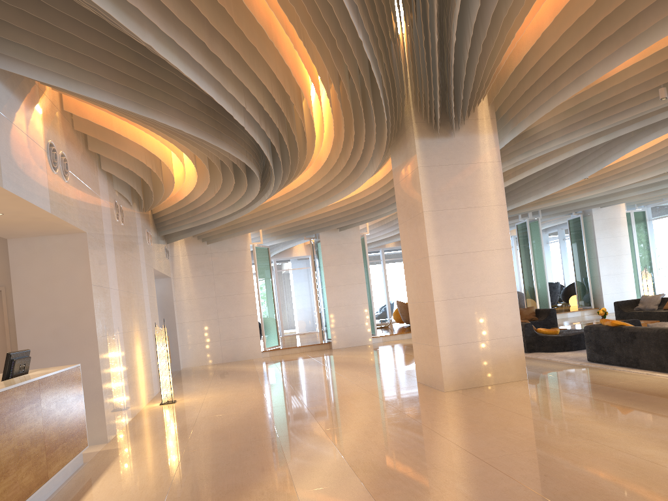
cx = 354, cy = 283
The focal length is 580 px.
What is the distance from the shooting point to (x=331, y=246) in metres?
17.5

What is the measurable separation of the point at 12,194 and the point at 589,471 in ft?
16.5

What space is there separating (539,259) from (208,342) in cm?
1107

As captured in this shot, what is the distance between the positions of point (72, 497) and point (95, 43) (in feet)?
12.8

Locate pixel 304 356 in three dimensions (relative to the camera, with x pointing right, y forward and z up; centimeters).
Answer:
(-136, 1599, -201)

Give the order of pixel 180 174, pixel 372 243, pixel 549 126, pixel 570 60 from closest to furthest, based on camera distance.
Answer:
pixel 570 60 → pixel 549 126 → pixel 180 174 → pixel 372 243

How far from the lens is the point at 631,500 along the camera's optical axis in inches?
138

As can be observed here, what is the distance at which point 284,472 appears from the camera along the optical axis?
16.2 feet

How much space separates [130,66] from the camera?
5493 millimetres

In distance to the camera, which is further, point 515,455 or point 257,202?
point 257,202

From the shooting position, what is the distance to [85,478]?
5.50m

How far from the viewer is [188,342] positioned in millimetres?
16789

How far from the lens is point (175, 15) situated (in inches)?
182

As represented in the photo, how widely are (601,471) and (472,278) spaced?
14.0ft

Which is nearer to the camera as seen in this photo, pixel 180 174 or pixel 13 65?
pixel 13 65

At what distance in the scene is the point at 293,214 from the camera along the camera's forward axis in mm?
13919

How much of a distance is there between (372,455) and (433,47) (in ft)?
13.5

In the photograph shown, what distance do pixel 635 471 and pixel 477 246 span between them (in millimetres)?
4527

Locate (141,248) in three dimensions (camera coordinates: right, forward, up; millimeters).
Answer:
(-4200, 11453, 706)

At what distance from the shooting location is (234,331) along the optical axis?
55.9ft

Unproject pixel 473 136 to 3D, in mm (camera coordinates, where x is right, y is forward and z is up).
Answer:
(1689, 8197, 2086)

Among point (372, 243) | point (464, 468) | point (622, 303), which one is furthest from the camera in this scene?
point (372, 243)

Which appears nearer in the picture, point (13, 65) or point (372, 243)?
point (13, 65)
